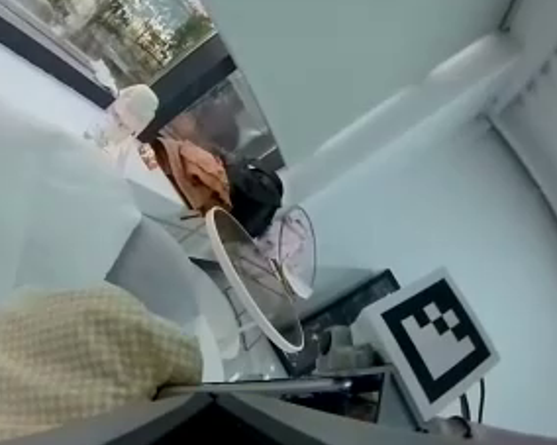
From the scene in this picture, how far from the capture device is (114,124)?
0.582 m

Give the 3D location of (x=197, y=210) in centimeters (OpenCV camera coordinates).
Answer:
(-29.4, -4.6, 105.2)

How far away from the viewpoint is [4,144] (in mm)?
287

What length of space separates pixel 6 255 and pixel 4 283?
0.046 m

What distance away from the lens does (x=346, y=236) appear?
2.701 metres

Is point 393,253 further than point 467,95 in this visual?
Yes

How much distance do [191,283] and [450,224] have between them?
2.571 m

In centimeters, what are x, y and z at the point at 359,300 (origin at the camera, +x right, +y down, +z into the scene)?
(61.8, 57.4, 218.6)

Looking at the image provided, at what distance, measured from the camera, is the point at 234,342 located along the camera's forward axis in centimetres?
114.0

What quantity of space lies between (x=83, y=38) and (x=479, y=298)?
10.327 feet

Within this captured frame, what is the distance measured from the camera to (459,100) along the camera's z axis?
1.780m

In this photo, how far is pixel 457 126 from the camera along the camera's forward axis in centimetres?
252.0

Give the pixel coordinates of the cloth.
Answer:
[71,367]

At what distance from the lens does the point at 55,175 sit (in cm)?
38.0

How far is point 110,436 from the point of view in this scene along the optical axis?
0.058 metres

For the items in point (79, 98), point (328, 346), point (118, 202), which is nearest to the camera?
point (328, 346)

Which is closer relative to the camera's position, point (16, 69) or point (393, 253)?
point (16, 69)

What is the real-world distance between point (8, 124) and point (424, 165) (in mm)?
2958
